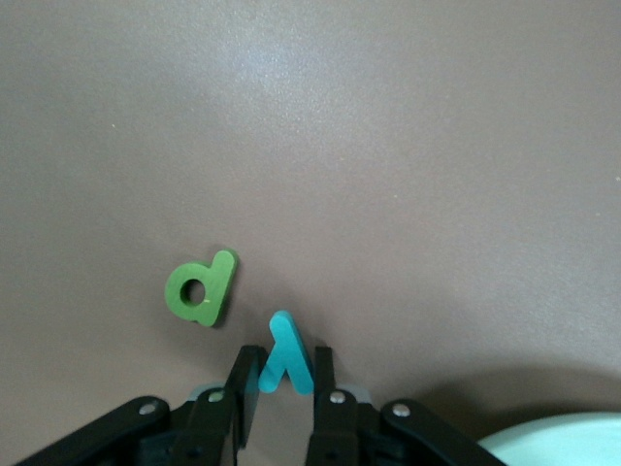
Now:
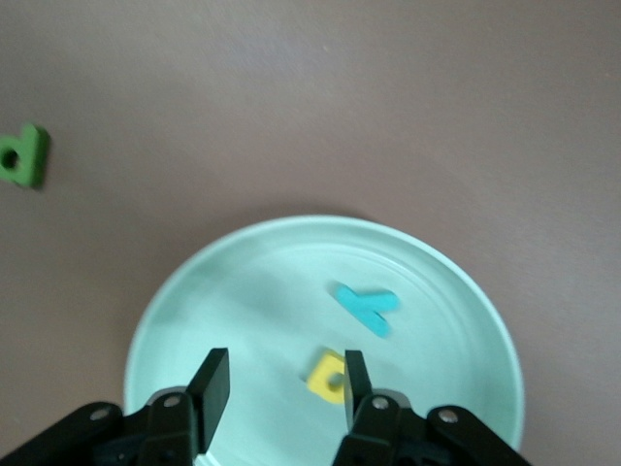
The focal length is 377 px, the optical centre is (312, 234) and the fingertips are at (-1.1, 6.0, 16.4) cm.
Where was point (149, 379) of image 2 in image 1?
out of view
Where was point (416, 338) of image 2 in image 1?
out of view
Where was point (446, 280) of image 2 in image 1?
out of view
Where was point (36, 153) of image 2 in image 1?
[227, 286]
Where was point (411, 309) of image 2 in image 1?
out of view
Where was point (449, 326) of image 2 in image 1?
out of view
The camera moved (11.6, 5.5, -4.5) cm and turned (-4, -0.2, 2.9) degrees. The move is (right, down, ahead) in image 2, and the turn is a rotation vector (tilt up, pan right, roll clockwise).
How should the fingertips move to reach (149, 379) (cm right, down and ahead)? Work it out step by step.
Same point in image 1: out of view, so can't triangulate
Depth ~ 20.1 cm
Right of the camera = (x - centre x) * depth / focal length = (149 - 312) * 20.1 / 377 = -8.7 cm
Down from the camera = (y - centre y) * depth / focal length = (379 - 234) * 20.1 / 377 = 7.7 cm
Offset = (right, down, depth) - fingertips = (-8.7, 7.7, 20.1) - (-1.1, 6.0, 16.4) = (-7.6, 1.7, 3.7) cm
If I closed now, would that point be between the fingertips? no
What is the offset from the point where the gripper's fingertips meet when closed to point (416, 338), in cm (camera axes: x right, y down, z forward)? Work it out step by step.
Same point in image 1: out of view, so can't triangulate
Depth ~ 19.9 cm
Right of the camera = (x - centre x) * depth / focal length = (416 - 312) * 19.9 / 377 = 5.5 cm
Down from the camera = (y - centre y) * depth / focal length = (338 - 234) * 19.9 / 377 = 5.5 cm
Offset = (right, down, depth) - fingertips = (5.5, 5.5, 19.9) - (-1.1, 6.0, 16.4) = (6.6, -0.5, 3.5) cm
If I closed now, would that point be between the fingertips? no
